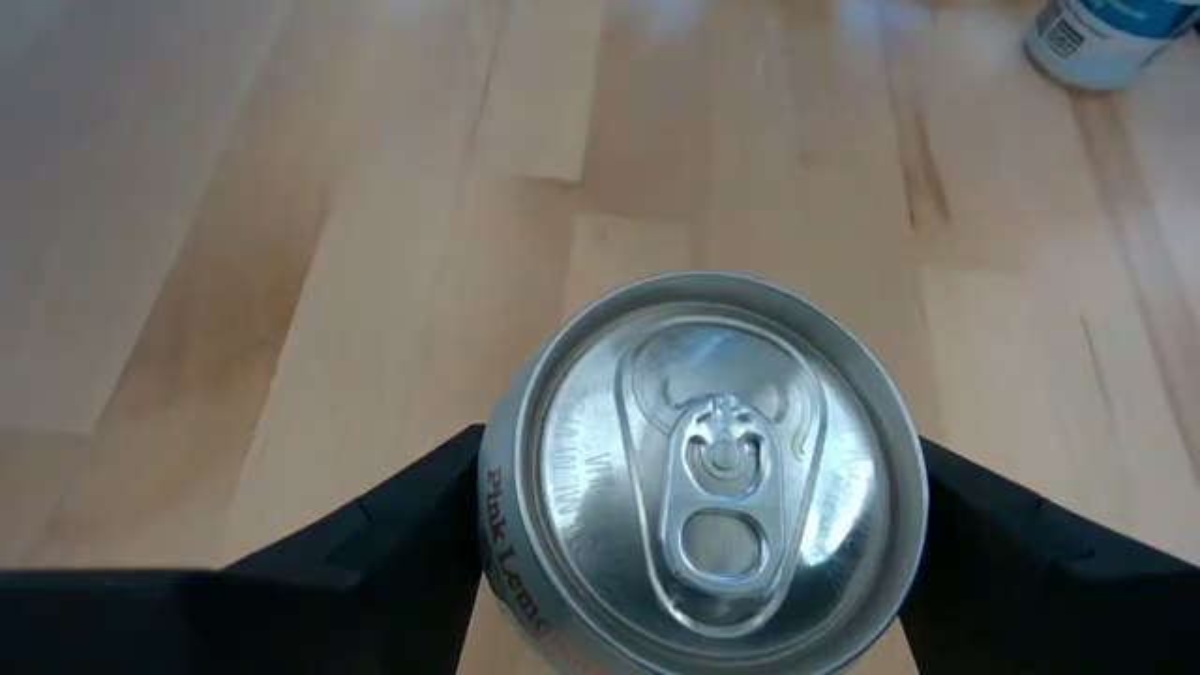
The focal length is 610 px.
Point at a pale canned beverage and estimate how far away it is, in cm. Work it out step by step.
Pixel: (705, 495)
Edges: (480, 472), (923, 472)
Span in pixels = 923 - 480 = 443 px
Real span ~ 5.9 cm
Distance from the camera = focal length * real span / span in pixels = 610 * 5.9 / 443 = 8.1 cm
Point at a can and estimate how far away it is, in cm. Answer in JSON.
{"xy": [1094, 38], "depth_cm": 28.0}
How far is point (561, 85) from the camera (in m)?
0.270
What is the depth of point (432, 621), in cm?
7.2
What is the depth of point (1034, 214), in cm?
26.3
